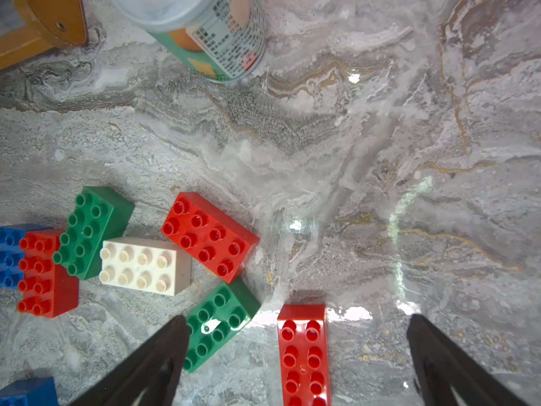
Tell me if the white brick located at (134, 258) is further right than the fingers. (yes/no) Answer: no
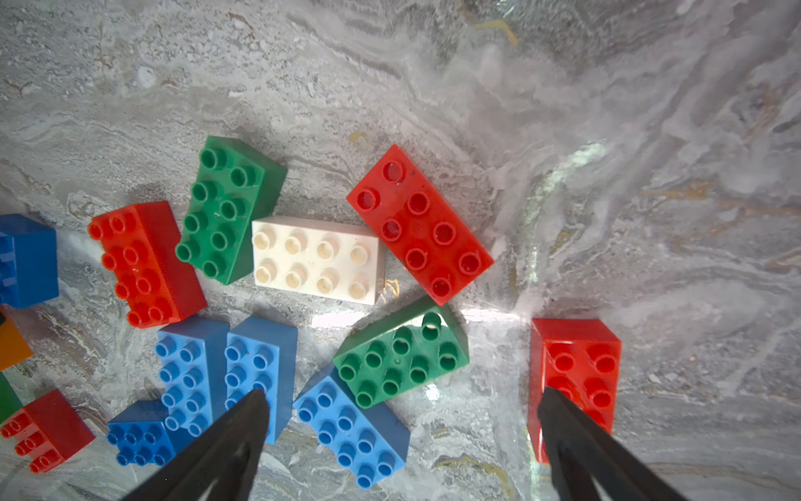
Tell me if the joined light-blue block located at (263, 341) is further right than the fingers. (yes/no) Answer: no
